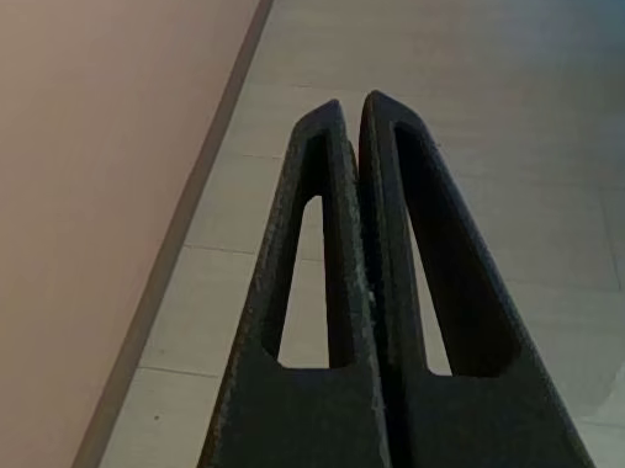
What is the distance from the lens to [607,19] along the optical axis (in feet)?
5.072

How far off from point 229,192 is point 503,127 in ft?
1.501

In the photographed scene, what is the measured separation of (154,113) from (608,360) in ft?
1.977

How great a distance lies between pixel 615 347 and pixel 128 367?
22.37 inches

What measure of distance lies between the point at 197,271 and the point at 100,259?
242mm

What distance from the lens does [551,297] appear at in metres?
1.030

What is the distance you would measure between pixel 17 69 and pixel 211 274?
498 mm

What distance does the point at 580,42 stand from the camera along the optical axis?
147.8 cm

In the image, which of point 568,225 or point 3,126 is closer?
point 3,126

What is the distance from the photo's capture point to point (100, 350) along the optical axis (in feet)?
2.786

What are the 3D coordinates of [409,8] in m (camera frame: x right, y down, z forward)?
(0.193, -0.450, 1.578)

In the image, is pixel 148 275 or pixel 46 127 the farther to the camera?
pixel 148 275

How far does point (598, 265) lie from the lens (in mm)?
1074

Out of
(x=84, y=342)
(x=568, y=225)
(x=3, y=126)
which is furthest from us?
(x=568, y=225)

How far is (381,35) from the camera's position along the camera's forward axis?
4.931ft

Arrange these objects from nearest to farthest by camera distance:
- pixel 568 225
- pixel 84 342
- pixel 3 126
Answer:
pixel 3 126
pixel 84 342
pixel 568 225

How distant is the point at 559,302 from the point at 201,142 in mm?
533

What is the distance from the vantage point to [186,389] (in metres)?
0.934

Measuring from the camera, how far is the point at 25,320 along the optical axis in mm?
670

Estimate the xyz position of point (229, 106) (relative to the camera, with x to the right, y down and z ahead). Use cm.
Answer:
(-13.5, -20.8, 130.1)

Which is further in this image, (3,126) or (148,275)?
(148,275)

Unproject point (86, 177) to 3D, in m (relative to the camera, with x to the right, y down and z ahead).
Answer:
(-0.215, -0.054, 0.763)

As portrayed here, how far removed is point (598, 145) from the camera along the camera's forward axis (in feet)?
4.116
